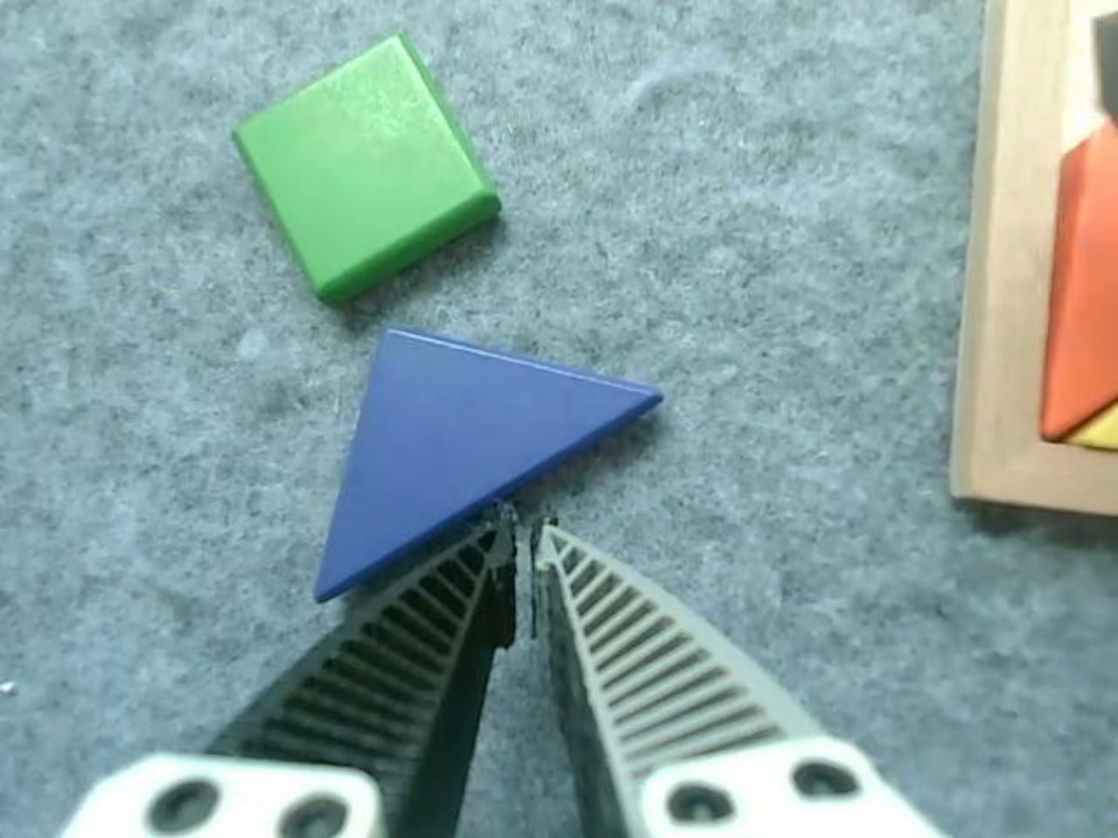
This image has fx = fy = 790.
Suppose a haze effect is added that grows stronger toward the bottom of the picture; which of the green square or the blue triangle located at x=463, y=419 looks hazier?
1. the green square
2. the blue triangle
2. the blue triangle
Rotating the image by a full turn, which half holds the green square, left or right?
1. left
2. right
1. left
Drag the green square horizontally toward the nearest side edge of the frame. Which of its sides is at the back, right or left?
1. left
2. right
2. right
